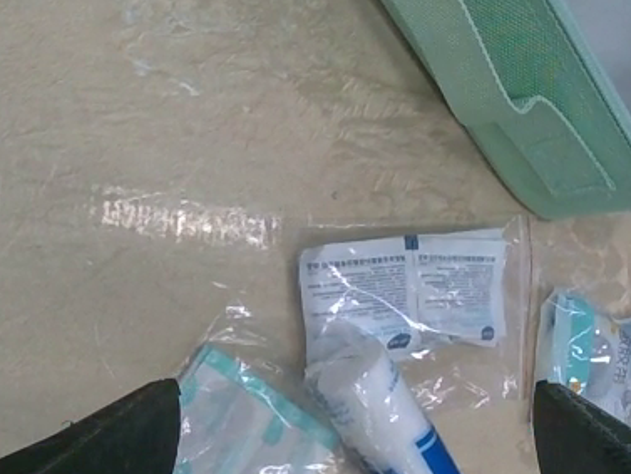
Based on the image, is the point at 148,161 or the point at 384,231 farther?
the point at 384,231

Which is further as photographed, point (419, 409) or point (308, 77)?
point (308, 77)

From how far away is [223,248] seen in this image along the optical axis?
254mm

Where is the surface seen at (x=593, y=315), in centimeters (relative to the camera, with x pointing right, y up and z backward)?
(13.6, -3.8, -30.5)

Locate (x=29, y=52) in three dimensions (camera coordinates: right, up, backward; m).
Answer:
(-0.095, 0.061, -0.235)

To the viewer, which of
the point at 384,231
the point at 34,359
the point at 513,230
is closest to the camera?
the point at 34,359

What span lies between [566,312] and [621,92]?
12.1 cm

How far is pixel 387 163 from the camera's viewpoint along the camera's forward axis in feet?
0.928

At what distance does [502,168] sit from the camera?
0.294m

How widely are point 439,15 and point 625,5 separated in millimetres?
161

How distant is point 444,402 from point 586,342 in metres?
0.080

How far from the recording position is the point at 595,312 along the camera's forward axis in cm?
30.8

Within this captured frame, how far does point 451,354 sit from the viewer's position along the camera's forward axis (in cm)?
27.7

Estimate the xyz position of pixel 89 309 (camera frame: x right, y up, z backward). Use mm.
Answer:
(-78, -25, -235)

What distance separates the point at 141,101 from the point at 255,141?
4.3cm

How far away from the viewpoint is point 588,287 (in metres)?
0.322

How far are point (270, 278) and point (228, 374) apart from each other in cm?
4.0

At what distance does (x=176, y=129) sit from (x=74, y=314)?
7.5cm

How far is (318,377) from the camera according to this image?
0.777 ft

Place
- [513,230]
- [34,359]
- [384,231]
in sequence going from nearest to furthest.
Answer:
[34,359] < [384,231] < [513,230]

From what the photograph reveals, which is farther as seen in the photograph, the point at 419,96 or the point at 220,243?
the point at 419,96

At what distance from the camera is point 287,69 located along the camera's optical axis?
0.882 ft

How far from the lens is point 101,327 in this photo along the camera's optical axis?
0.236 m
